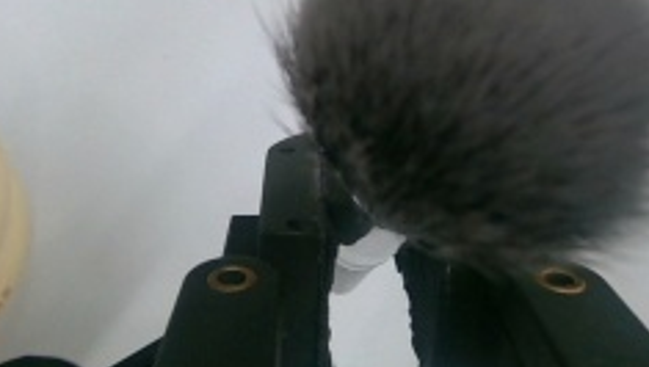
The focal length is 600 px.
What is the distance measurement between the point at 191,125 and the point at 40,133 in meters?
0.064

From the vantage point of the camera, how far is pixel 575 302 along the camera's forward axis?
71mm

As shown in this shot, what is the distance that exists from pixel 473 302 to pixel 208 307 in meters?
0.034

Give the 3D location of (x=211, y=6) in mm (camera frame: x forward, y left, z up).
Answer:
(301, 58, 91)

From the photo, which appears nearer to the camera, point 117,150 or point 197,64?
point 117,150

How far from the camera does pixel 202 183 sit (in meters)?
0.261

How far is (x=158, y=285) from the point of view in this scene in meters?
0.239

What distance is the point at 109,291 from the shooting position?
0.234 m

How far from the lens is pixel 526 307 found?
0.070 m

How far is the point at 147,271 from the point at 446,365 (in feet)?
0.593

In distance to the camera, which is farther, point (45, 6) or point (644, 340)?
point (45, 6)

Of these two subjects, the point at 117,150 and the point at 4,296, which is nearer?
the point at 4,296

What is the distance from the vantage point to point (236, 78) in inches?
11.31

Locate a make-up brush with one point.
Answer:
(468,92)

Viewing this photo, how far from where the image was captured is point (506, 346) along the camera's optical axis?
0.072 metres

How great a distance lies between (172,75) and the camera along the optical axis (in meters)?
0.279

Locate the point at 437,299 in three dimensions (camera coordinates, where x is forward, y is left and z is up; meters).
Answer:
(0.081, -0.015, -0.015)

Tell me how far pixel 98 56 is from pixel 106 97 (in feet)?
0.076
